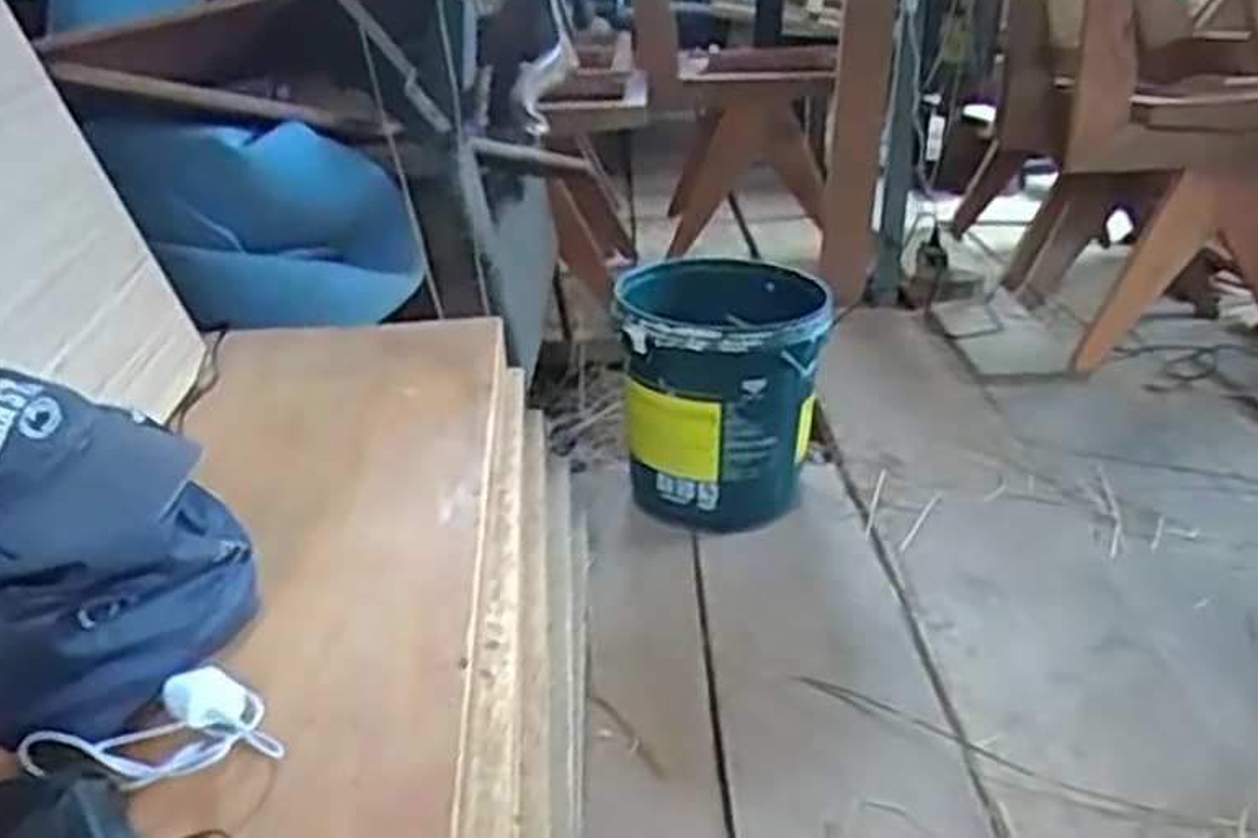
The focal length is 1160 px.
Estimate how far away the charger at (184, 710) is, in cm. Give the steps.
Edges: (17, 760), (266, 710)
True size ≈ 16.7 cm
Size in the image = √((266 − 17)² + (760 − 710)²) = 254 px
Distance = focal length × true size / size in the image = 1160 × 16.7 / 254 = 76.3 cm
